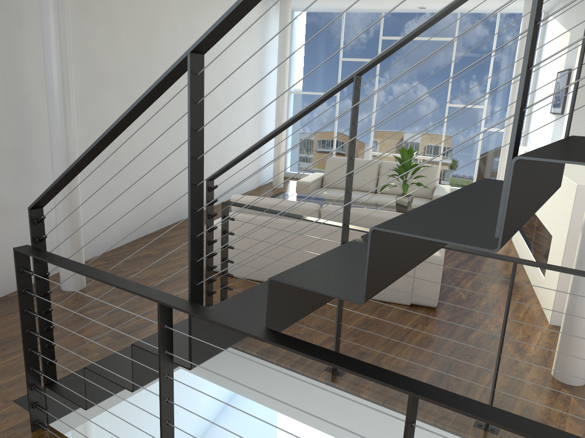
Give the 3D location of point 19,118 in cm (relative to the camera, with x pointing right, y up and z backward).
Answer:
(-160, 67, -297)

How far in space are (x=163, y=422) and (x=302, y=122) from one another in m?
6.66

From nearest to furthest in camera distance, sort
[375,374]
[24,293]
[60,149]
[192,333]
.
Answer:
1. [375,374]
2. [192,333]
3. [24,293]
4. [60,149]

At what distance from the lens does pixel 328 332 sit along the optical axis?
277cm

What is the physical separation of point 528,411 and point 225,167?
1687 mm

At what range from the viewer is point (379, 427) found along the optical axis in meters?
2.19

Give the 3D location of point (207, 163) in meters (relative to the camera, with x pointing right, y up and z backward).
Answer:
(-0.90, 0.73, -5.36)

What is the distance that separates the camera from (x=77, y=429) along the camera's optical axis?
11.1 ft

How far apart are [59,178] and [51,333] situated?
63 centimetres

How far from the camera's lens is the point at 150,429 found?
4791mm

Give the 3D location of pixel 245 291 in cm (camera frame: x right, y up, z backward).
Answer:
(-14, -18, -152)

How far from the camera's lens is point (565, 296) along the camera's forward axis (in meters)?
2.95

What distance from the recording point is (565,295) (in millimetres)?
2950

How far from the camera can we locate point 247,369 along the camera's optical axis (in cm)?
256

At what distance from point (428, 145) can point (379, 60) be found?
18.6 feet

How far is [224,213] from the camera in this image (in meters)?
2.55

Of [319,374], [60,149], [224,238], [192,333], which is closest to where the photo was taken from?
[192,333]

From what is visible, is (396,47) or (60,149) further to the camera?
(60,149)

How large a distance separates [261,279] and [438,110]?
15.5ft

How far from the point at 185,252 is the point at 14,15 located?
6.33 ft

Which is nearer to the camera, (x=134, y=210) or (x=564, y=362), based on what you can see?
(x=564, y=362)

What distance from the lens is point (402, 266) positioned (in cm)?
121

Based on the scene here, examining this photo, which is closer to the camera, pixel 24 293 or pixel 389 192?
pixel 24 293
